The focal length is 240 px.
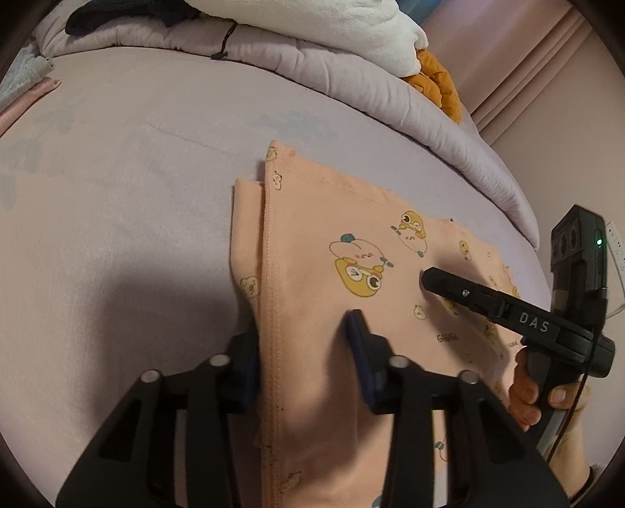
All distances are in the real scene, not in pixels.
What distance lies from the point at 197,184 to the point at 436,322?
188mm

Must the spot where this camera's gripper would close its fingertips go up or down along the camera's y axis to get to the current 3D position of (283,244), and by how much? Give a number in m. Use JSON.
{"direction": "up", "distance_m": 0.041}

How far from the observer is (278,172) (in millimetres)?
153

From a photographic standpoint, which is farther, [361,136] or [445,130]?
[445,130]

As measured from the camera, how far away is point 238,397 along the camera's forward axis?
0.064 meters

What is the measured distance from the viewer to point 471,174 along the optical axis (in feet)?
1.294

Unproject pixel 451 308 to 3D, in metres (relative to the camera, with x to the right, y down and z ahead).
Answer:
(0.115, 0.043, 0.173)

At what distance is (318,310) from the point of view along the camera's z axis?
11.8 cm

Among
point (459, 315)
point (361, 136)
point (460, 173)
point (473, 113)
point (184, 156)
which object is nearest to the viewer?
point (184, 156)

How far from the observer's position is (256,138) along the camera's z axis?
0.550 ft

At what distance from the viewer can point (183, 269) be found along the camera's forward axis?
3.95 inches

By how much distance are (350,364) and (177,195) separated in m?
0.129

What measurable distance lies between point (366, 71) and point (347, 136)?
148mm

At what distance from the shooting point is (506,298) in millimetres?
121

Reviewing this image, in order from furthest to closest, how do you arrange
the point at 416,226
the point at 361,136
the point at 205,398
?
the point at 361,136 → the point at 416,226 → the point at 205,398

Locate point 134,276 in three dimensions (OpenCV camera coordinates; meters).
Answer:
(-0.081, 0.009, 0.087)

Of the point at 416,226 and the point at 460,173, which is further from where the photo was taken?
the point at 460,173

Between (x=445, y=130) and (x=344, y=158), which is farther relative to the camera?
(x=445, y=130)

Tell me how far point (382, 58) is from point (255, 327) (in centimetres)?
46.4

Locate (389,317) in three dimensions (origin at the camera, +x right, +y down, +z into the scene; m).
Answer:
(0.048, 0.038, 0.141)

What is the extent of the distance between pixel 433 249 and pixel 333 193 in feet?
0.361

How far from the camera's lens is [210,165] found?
13.6 cm

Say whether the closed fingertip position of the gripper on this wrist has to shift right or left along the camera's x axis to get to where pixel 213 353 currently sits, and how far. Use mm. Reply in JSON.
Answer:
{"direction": "left", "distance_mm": 42}

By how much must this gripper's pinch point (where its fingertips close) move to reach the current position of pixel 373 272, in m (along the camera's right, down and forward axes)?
(0.040, -0.024, 0.022)

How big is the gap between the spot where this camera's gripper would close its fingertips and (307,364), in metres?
0.034

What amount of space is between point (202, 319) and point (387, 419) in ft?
0.344

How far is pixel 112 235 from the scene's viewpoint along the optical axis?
0.088 m
